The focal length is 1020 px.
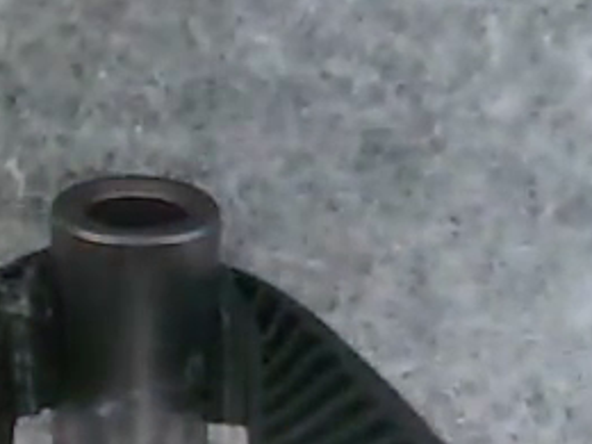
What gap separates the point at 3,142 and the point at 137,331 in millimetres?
31

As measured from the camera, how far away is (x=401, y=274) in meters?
0.13

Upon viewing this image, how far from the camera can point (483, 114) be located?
5.01 inches

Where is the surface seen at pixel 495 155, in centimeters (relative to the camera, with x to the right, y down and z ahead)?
(2.4, -0.8, 12.9)

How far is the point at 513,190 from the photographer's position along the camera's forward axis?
13.0 cm

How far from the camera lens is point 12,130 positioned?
12.3 cm

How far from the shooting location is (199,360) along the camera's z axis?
117mm

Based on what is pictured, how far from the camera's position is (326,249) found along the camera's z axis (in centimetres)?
13.1

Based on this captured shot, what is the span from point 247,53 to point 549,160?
0.130ft

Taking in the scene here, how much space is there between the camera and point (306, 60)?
0.405 feet

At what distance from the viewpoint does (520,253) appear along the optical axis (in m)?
0.13

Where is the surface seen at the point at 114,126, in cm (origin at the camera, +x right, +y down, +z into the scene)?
(-2.2, -1.2, 12.4)

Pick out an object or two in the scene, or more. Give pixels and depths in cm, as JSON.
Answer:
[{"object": "dark sleeve", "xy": [128, 331], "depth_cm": 11.1}]

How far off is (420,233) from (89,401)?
4.6 cm
